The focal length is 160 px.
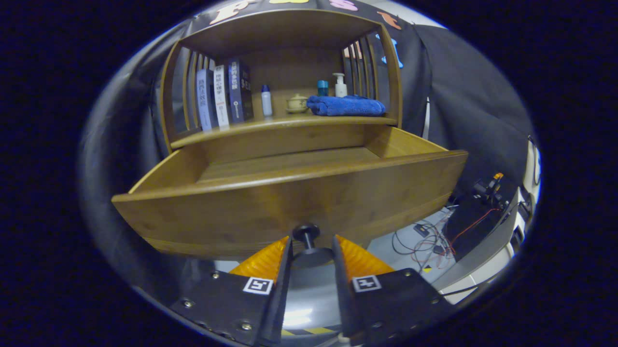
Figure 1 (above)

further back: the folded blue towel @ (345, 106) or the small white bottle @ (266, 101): small white bottle
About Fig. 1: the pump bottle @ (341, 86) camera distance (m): 0.479
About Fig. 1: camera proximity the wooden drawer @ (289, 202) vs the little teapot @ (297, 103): wooden drawer
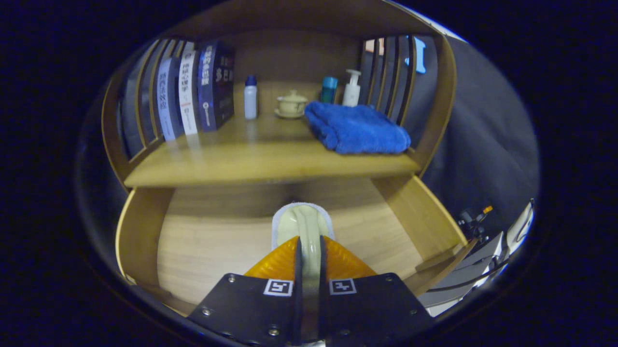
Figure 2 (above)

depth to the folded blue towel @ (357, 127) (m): 0.229
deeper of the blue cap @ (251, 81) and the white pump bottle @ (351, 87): white pump bottle
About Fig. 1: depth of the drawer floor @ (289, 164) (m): 0.392
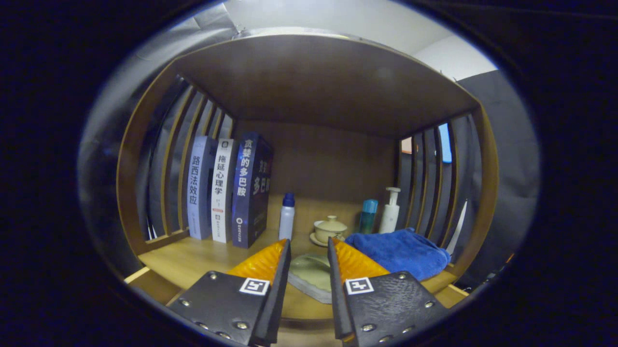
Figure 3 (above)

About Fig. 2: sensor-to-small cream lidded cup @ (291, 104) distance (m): 0.331
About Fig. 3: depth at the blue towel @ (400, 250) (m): 0.229
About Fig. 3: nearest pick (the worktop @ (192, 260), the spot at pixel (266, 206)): worktop @ (192, 260)
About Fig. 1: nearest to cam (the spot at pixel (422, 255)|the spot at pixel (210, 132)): spot at pixel (210, 132)
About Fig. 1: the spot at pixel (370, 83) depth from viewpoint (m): 0.381
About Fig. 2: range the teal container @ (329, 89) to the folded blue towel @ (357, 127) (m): 0.211
